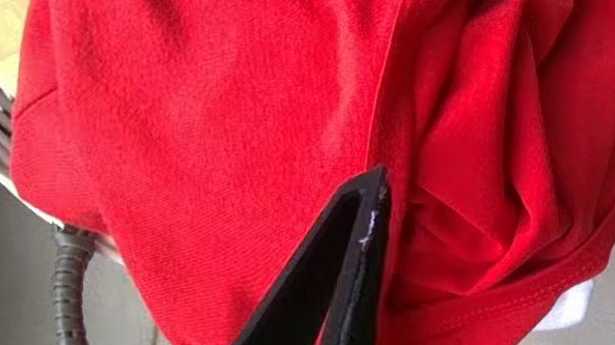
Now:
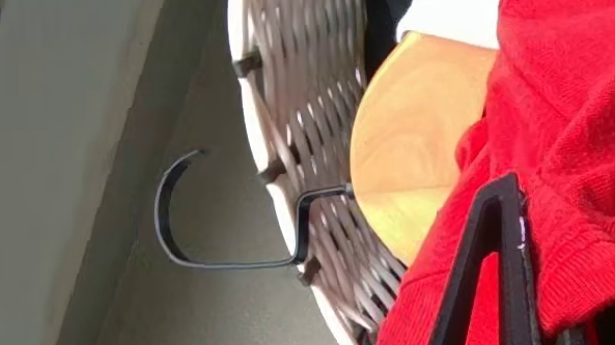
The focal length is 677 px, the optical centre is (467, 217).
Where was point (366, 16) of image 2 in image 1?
out of view
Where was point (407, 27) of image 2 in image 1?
out of view
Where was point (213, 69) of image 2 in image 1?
out of view
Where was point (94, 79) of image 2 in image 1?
out of view
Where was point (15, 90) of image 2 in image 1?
out of view
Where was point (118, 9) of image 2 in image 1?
out of view
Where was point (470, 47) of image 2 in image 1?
out of view
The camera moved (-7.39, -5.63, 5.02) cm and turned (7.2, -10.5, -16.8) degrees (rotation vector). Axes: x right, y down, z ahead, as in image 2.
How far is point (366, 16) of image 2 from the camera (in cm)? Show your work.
Same point in image 1: out of view, so can't triangulate
Estimated depth ≈ 27.4 cm
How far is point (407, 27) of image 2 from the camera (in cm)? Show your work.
Same point in image 1: out of view, so can't triangulate
Estimated depth ≈ 20.7 cm
